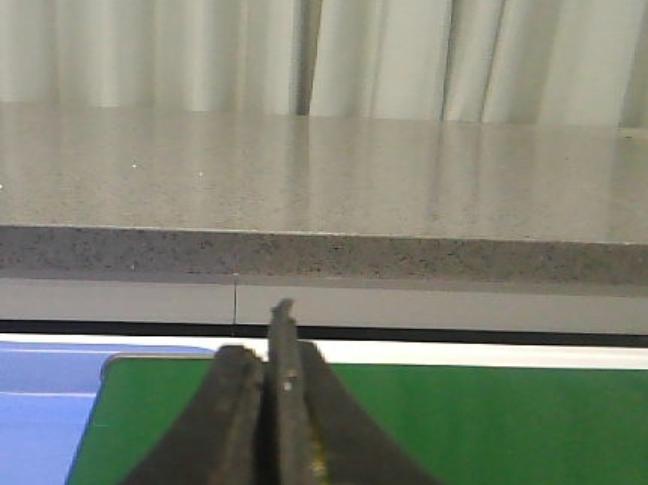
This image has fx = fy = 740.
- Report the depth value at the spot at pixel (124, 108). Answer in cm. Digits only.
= 116.6
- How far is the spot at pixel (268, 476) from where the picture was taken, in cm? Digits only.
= 10.3
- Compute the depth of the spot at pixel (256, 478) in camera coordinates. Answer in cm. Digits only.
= 9.2
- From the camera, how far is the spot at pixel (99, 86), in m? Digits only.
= 1.171
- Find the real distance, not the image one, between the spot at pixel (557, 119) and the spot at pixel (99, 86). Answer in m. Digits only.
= 0.767
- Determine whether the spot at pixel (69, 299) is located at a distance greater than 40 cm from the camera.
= Yes.
